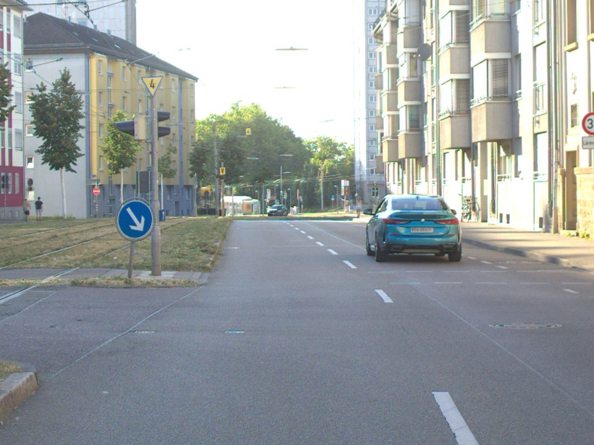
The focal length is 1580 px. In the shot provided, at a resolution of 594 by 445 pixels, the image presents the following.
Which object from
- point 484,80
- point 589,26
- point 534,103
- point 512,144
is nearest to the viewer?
point 589,26

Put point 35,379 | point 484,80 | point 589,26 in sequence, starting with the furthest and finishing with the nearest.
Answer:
point 484,80 → point 589,26 → point 35,379

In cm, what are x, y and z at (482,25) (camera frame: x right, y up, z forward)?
(740, 783, 6323)

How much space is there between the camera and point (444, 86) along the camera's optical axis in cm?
7688

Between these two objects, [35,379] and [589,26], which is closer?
[35,379]

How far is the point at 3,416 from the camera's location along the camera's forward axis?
9821mm

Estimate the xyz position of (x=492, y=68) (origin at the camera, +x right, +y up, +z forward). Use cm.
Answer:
(686, 537, 5567)

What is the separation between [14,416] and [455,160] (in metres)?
64.4

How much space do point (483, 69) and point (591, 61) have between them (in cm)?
1953

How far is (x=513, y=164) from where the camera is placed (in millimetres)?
56929

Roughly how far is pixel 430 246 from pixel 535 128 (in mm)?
20373

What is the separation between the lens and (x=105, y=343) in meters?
15.0

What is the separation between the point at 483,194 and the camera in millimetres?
64169

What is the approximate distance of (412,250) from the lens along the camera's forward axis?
32.6 m

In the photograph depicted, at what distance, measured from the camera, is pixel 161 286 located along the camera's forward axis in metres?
24.1

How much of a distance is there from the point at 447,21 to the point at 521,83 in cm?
2354

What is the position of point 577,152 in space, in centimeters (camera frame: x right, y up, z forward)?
(802, 199, 4542)

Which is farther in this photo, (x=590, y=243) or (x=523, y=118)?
(x=523, y=118)

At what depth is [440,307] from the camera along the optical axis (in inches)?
784

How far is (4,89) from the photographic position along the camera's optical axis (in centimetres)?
6053

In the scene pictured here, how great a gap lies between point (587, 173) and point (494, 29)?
11.1 metres

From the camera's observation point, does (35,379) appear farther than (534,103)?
No

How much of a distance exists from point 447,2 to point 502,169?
67.4 ft
